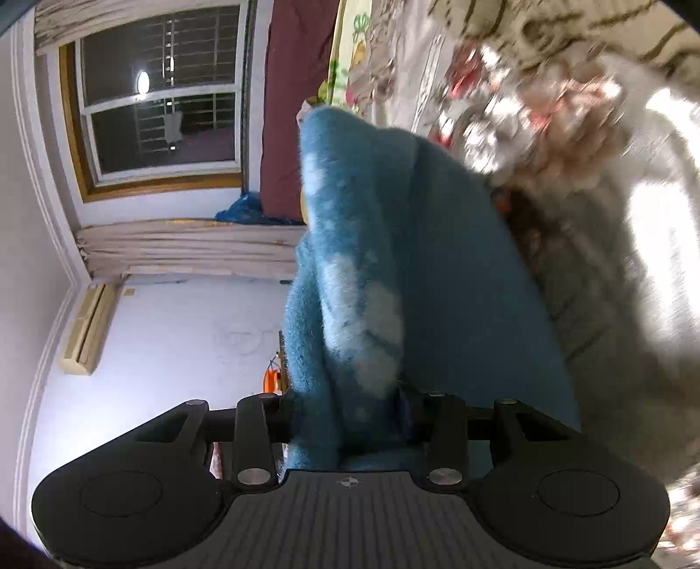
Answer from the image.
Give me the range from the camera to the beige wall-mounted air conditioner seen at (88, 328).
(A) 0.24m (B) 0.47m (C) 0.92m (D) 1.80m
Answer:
(D) 1.80m
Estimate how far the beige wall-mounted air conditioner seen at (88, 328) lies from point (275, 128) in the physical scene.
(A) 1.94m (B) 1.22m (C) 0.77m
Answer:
(A) 1.94m
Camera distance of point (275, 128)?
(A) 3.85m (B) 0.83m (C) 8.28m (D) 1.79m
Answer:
(D) 1.79m
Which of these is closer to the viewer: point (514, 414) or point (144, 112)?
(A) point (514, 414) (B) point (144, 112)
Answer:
(A) point (514, 414)
